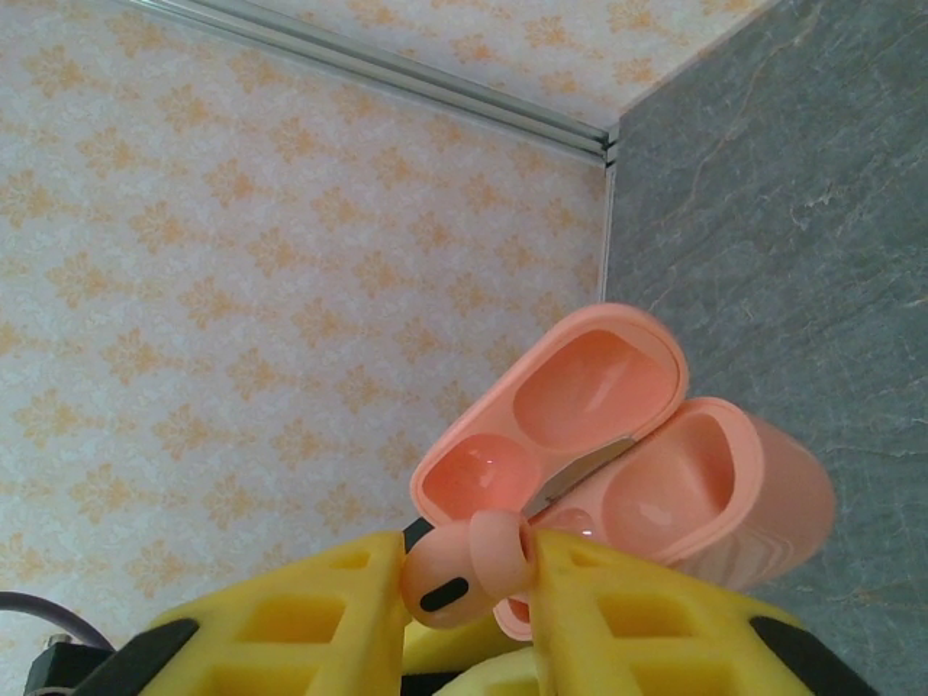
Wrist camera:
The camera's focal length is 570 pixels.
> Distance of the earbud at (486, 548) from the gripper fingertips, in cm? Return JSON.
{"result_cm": 1.2}
